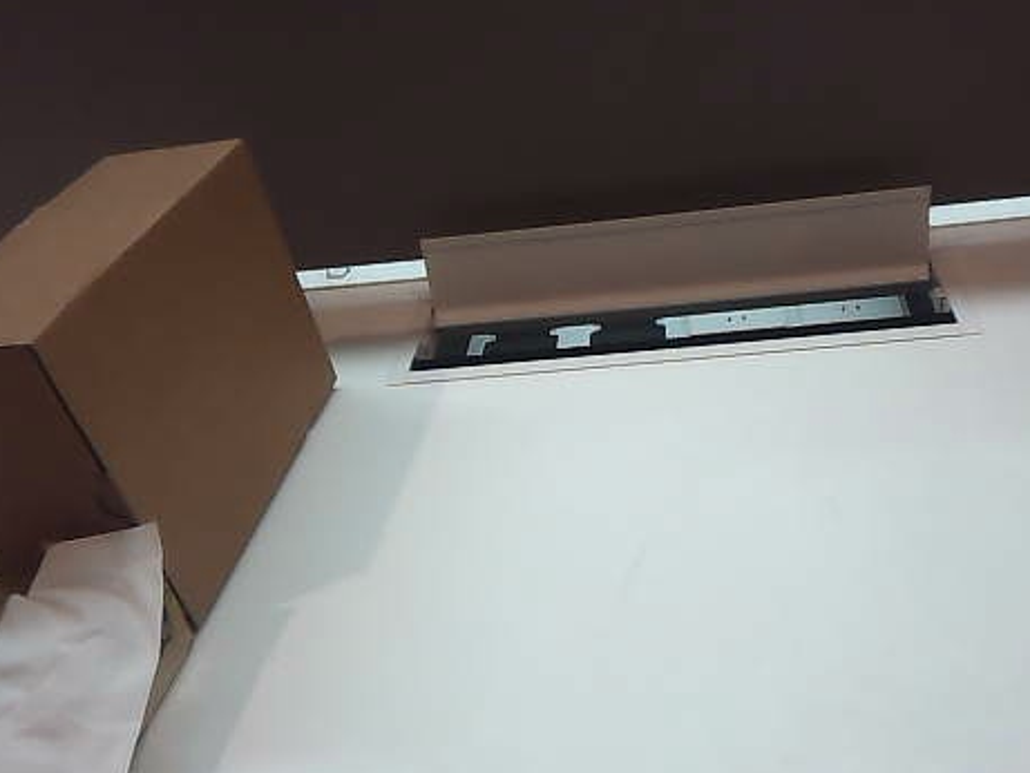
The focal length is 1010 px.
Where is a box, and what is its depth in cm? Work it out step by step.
Position in the image: (124, 369)
Edge pixels: (18, 227), (251, 533)
Span in the image = √((251 − 18)² + (533 − 227)²) = 385 px
Physical span ≈ 19.7 cm
Distance from the camera = focal length × physical span / span in the image = 1010 × 19.7 / 385 = 51.7 cm
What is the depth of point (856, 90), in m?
0.710
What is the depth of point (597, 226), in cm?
74.4
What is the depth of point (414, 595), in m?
0.528
